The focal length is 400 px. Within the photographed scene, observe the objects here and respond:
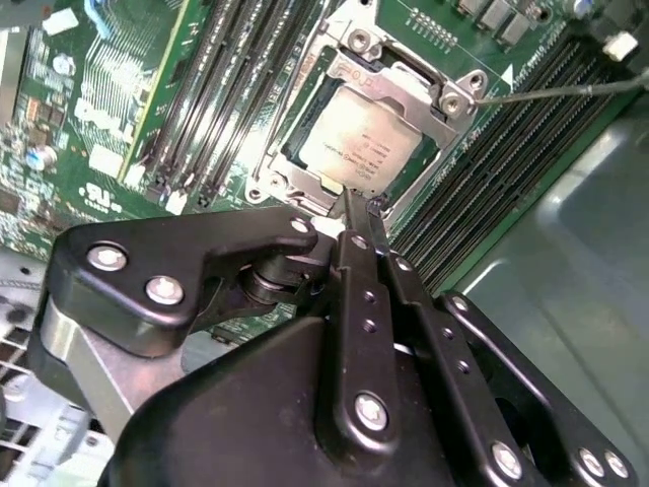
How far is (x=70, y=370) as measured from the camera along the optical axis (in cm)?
7.5

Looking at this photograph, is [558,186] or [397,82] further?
[558,186]

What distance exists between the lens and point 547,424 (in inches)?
3.48

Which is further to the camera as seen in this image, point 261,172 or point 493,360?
point 261,172

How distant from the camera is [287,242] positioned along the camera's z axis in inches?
4.11

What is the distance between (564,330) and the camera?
0.154m

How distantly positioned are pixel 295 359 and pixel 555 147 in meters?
0.162

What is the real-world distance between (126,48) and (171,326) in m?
0.142

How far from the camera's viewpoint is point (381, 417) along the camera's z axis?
2.50 inches

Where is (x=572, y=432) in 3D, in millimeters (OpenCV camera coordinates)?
(54, 41, 86)

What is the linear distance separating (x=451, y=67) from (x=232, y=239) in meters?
0.124

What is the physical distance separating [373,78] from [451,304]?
9.0 cm

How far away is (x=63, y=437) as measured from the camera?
8.34 inches

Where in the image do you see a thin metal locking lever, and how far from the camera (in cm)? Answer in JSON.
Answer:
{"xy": [558, 90], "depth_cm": 13.0}

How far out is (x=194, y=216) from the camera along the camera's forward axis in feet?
0.308

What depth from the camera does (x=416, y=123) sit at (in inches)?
6.35

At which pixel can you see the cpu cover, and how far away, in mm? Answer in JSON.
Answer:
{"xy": [404, 84], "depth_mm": 152}

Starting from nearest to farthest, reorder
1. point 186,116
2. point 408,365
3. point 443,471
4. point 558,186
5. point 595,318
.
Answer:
1. point 443,471
2. point 408,365
3. point 595,318
4. point 186,116
5. point 558,186

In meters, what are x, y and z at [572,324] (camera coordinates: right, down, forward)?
(0.095, 0.032, 0.152)
